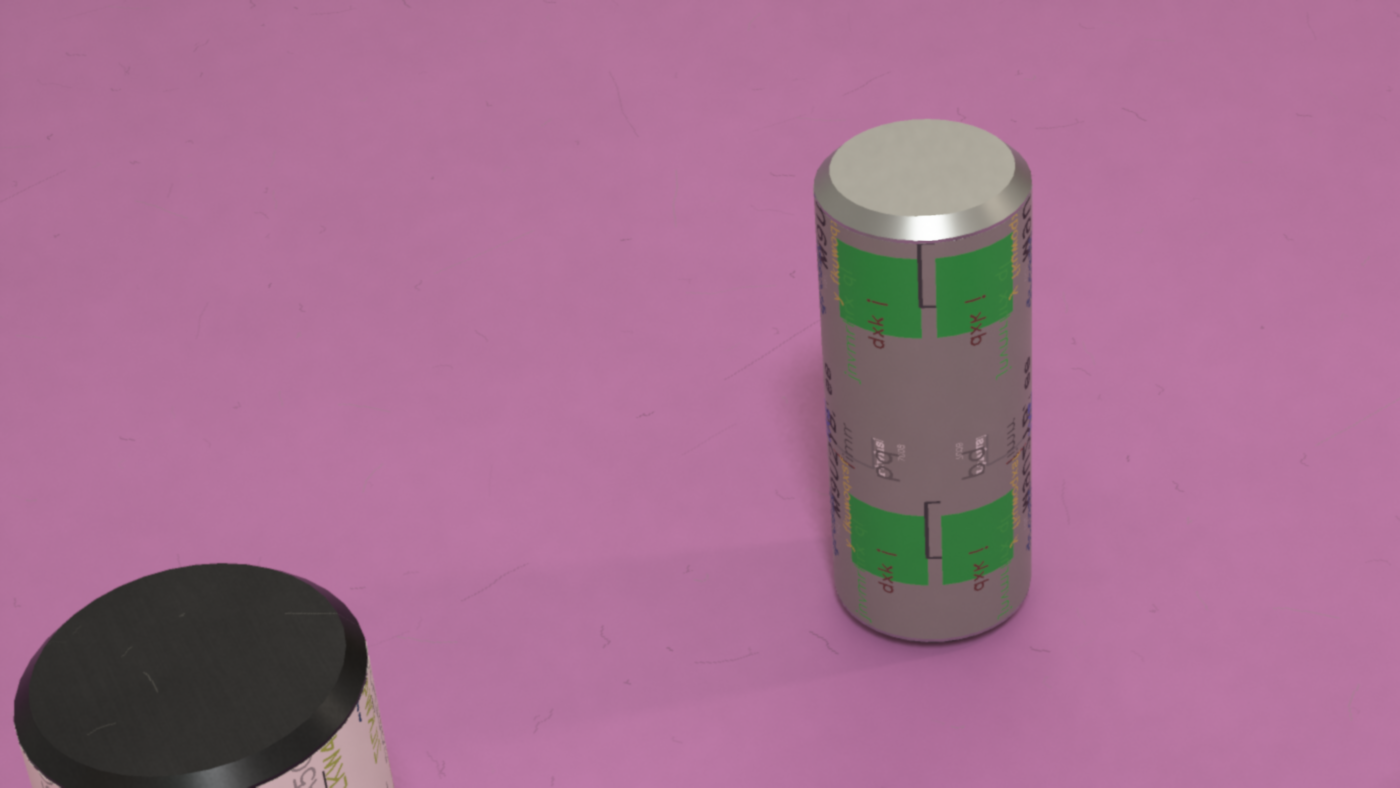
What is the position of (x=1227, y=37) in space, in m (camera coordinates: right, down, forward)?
(0.188, -0.127, 0.965)

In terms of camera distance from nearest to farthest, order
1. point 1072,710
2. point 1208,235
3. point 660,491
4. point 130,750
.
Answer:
point 130,750
point 1072,710
point 660,491
point 1208,235

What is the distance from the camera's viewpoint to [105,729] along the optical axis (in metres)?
0.548

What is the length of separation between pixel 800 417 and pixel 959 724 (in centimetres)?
14.0

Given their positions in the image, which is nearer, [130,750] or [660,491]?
[130,750]

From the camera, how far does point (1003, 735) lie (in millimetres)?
686

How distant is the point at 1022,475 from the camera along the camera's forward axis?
695 millimetres

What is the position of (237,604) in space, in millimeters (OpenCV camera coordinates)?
(-99, 45, 577)

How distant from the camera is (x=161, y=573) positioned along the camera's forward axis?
58.8 centimetres

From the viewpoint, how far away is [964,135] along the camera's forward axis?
66.5cm

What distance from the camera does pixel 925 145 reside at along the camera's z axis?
0.663 m

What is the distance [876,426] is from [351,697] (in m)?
0.174

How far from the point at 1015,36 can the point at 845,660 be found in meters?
0.339

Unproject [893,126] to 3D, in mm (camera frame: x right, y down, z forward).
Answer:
(48, -66, 671)

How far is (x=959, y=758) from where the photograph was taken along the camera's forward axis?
0.681 m

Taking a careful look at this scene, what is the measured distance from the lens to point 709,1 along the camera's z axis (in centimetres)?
101.4

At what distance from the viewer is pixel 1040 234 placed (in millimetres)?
871

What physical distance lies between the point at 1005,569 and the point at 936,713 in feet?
0.139

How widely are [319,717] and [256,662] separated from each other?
0.073ft

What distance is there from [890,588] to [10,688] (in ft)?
0.782

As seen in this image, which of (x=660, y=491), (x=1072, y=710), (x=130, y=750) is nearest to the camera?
(x=130, y=750)

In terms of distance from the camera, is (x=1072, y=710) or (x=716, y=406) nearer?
(x=1072, y=710)

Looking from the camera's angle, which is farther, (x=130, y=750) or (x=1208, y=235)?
(x=1208, y=235)
